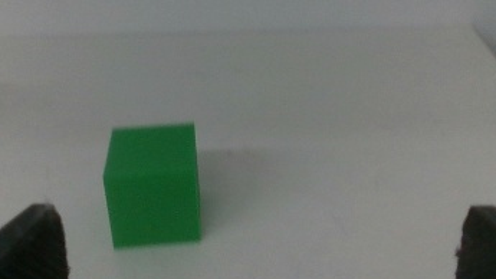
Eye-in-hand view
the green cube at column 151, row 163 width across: 5 cm
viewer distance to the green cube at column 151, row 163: 36 cm
